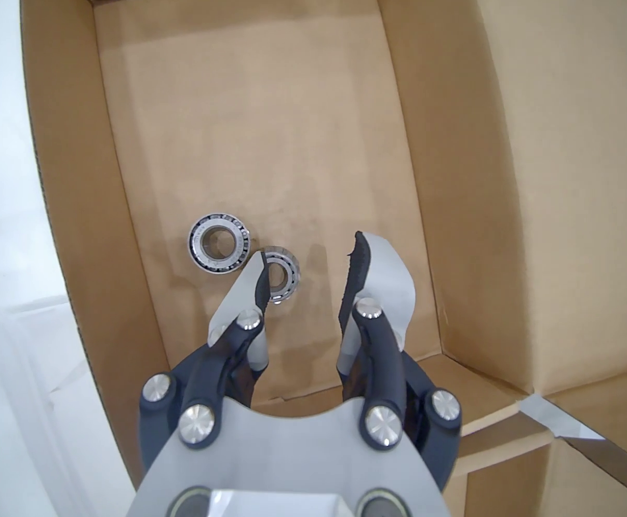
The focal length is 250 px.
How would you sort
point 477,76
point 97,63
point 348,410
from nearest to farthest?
point 348,410, point 477,76, point 97,63

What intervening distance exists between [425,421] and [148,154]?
194 mm

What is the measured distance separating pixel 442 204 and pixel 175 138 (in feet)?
0.576

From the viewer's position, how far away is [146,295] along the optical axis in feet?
0.509

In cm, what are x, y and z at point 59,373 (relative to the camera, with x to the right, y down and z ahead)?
(-17.5, 8.0, 15.3)

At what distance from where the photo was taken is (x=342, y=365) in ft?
0.311

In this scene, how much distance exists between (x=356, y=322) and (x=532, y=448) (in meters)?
0.148

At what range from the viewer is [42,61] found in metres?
0.097

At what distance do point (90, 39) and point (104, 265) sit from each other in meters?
0.150

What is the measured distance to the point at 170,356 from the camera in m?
0.163

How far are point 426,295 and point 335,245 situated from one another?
7.7 centimetres

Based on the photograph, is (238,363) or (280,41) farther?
(280,41)

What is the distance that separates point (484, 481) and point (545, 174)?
0.730ft

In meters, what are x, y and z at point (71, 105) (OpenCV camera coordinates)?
(-0.129, -0.082, 0.115)

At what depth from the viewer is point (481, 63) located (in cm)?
11.7

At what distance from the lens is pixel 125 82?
144mm

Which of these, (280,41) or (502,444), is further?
(280,41)

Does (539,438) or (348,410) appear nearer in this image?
(348,410)

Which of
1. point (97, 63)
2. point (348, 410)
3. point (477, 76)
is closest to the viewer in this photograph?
point (348, 410)

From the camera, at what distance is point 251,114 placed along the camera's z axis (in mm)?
157

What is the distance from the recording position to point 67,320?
0.152 metres

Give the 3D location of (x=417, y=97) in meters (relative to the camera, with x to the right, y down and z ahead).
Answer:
(0.066, -0.102, 0.154)

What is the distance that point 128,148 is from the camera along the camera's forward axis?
0.148 metres
